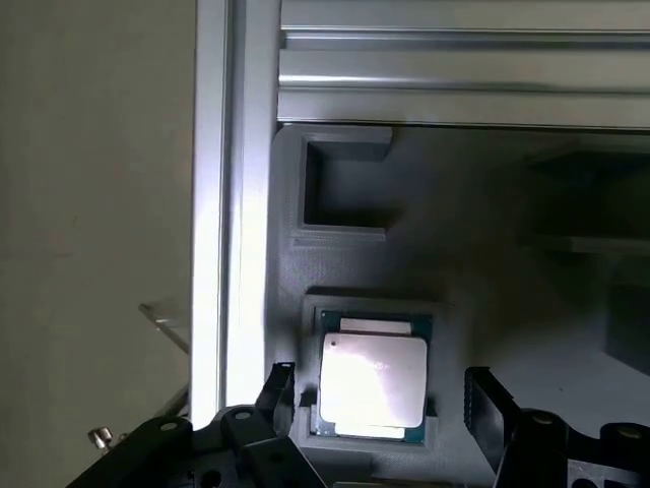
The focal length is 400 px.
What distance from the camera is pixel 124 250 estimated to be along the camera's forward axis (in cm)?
104.6

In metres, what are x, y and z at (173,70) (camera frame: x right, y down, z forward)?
(-0.388, -0.455, 1.016)

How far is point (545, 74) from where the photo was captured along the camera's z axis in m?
0.166

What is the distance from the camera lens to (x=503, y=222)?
0.534 ft

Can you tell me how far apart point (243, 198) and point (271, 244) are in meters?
0.025

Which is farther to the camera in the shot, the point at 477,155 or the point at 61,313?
the point at 61,313

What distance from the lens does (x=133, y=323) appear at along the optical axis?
41.47 inches

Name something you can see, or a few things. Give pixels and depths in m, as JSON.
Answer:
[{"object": "cpu", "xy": [373, 381], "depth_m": 0.156}, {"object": "grey plastic tray", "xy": [508, 286], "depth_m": 0.164}]

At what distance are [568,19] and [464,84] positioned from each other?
0.049m

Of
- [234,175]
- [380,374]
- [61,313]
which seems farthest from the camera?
[61,313]

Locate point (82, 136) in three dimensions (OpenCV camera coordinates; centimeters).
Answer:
(-63.6, -29.4, 104.1)

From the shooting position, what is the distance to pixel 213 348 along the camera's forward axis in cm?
17.7

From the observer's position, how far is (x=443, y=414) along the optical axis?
0.556 feet

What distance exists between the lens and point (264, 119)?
6.79 inches

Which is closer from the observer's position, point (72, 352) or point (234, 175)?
point (234, 175)

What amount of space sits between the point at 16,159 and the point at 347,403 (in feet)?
4.139

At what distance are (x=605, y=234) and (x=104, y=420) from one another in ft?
4.126

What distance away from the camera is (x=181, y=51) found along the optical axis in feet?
3.320
